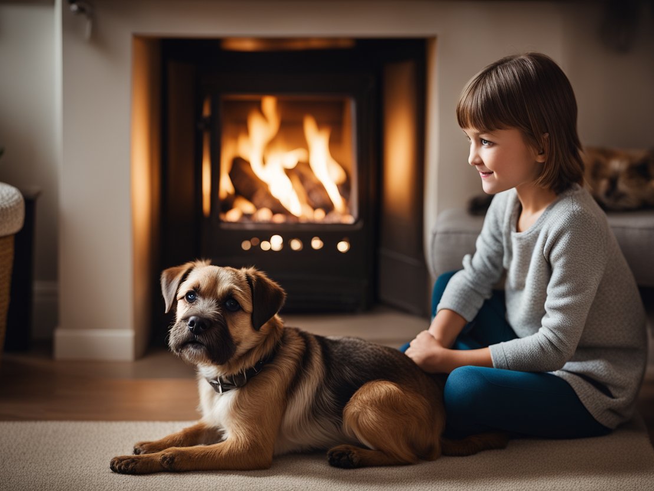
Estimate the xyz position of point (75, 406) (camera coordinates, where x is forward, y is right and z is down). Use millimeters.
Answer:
(2174, -733, 471)

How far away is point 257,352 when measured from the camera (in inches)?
67.3

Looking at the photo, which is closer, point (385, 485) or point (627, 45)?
point (385, 485)

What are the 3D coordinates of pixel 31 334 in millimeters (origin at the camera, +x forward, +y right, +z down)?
(2794, -1109, 335)

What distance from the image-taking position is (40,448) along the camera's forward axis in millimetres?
1842

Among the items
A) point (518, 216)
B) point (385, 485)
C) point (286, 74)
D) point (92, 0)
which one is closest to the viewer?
point (385, 485)

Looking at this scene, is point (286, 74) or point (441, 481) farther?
point (286, 74)

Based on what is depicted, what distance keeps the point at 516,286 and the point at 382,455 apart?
0.57m

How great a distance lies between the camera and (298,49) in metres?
3.00

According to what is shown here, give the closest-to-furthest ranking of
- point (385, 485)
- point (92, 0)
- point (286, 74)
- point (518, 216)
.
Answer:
point (385, 485) < point (518, 216) < point (92, 0) < point (286, 74)

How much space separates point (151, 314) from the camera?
2897 mm

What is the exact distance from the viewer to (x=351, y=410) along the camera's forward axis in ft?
5.48

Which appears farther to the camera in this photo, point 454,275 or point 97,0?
point 97,0

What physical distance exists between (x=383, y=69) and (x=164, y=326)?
1360 millimetres

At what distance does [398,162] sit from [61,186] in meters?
1.31

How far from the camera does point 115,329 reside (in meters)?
2.63

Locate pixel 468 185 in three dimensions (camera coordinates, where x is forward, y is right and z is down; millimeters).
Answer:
(2690, 509, -215)

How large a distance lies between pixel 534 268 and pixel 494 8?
118 centimetres

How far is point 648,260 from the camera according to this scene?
7.38 feet

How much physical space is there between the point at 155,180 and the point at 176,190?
0.40ft

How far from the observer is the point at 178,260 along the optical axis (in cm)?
303

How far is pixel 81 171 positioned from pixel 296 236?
901mm

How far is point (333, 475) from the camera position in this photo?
5.47 ft
